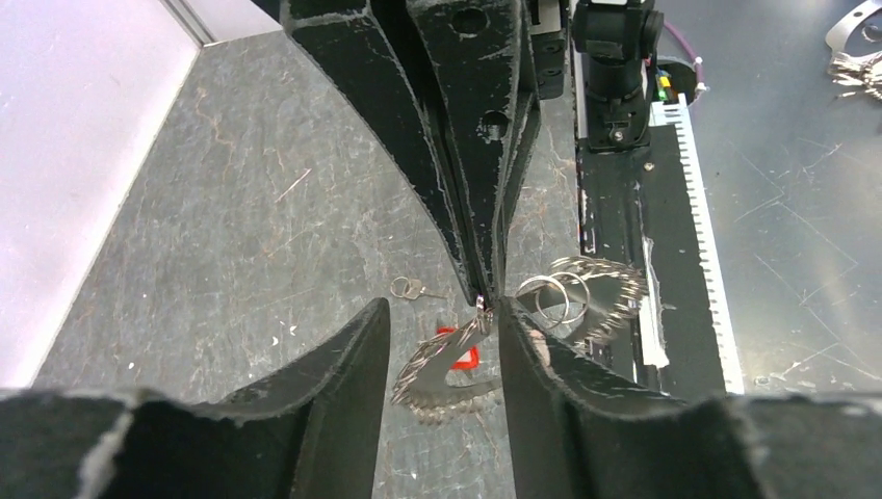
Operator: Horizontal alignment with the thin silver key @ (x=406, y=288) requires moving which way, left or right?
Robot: Left.
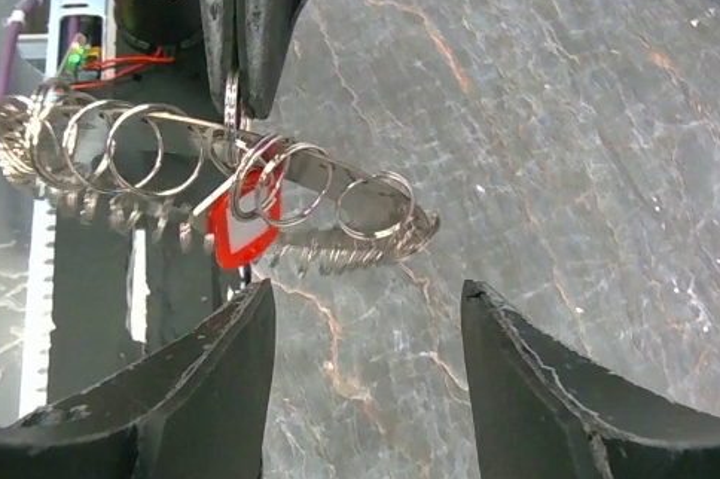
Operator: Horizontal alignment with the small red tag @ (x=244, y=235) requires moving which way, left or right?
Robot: Left.
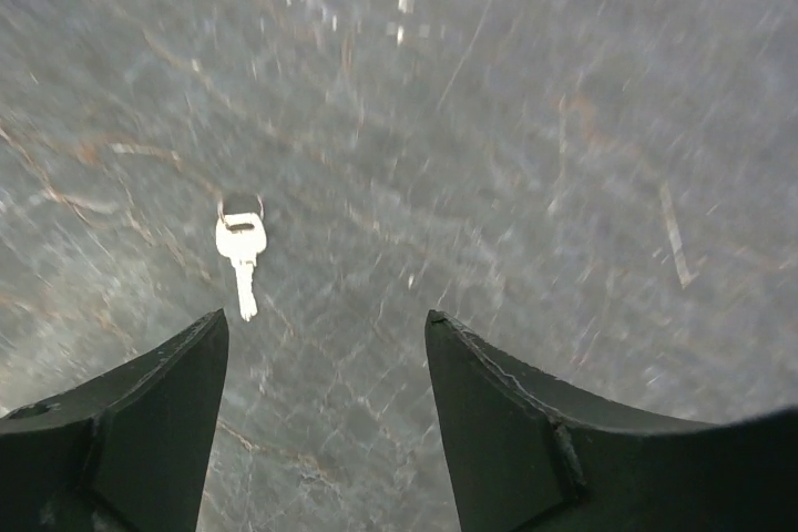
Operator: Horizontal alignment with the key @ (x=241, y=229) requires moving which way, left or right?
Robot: Left.
